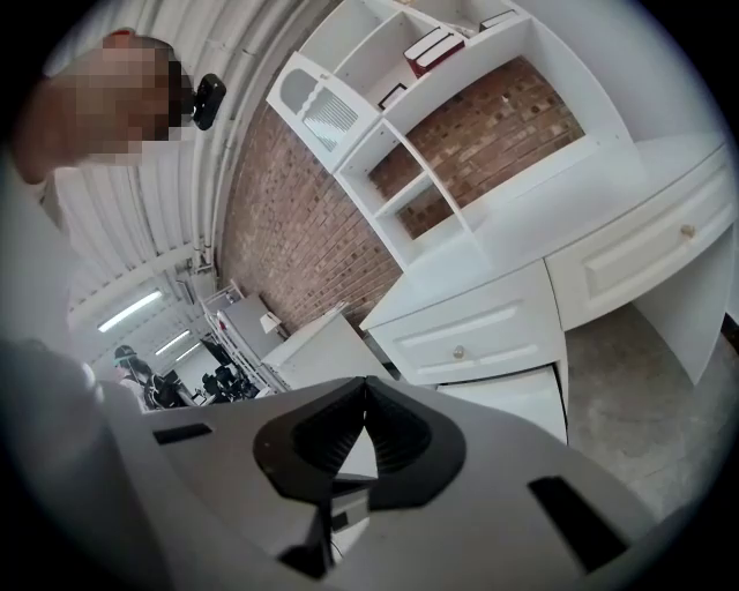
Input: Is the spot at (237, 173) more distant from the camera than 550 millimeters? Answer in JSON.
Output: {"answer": true}
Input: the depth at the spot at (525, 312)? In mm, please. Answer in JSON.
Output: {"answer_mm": 226}
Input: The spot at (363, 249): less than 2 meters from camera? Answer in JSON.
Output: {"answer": true}
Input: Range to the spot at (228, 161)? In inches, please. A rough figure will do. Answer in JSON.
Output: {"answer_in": 47}
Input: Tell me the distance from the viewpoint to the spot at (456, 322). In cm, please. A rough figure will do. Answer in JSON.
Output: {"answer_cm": 30}
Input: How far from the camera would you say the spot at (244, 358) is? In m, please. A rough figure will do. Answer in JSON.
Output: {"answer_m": 2.06}
